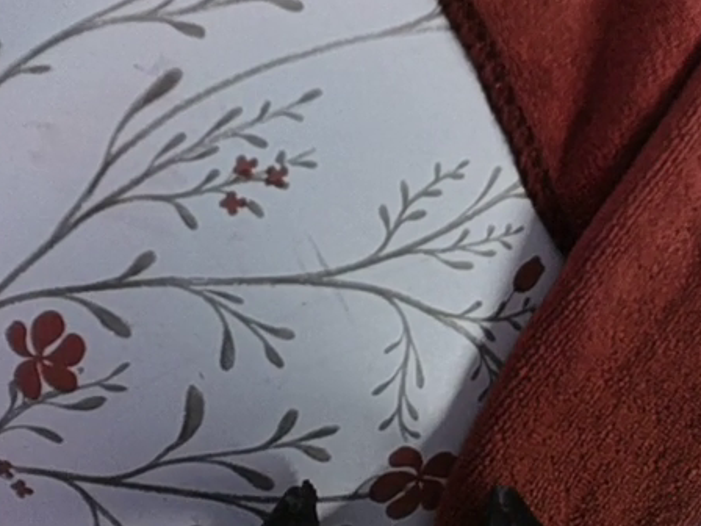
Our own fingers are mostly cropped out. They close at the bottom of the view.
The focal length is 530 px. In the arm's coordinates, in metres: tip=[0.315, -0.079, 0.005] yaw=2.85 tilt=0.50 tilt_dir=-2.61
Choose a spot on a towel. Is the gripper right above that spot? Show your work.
Towel: at (681, 79)
Spot straight below the gripper: (389, 490)
Error right in the picture ≈ 0.062 m
Error up in the picture ≈ 0.085 m
Picture right, in the arm's axes = (cos(yaw), sin(yaw)) = (cos(2.85), sin(2.85)) = (-0.958, 0.287)
Picture up, in the arm's axes = (-sin(yaw), cos(yaw)) = (-0.287, -0.958)
Move = error right × picture right + error up × picture up = 0.062 × (-0.958, 0.287) + 0.085 × (-0.287, -0.958) = (-0.084, -0.064) m
Target = tip + move = (0.315, -0.079) + (-0.084, -0.064) = (0.231, -0.143) m
Length of the move = √((-0.084)² + (-0.064)²) = 0.106 m
Lined up (within 0.02 m)? 0.106 ≥ 0.02, so no
